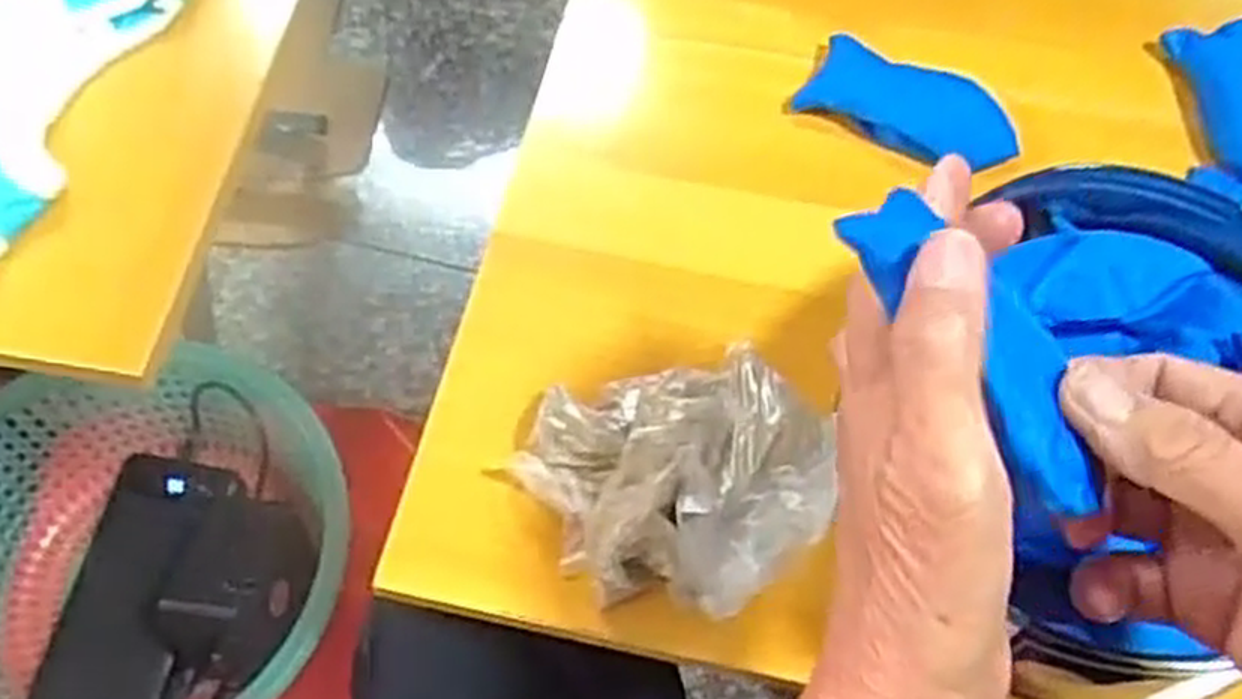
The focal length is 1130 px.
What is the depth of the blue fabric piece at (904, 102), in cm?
52.6
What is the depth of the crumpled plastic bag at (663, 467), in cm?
43.2
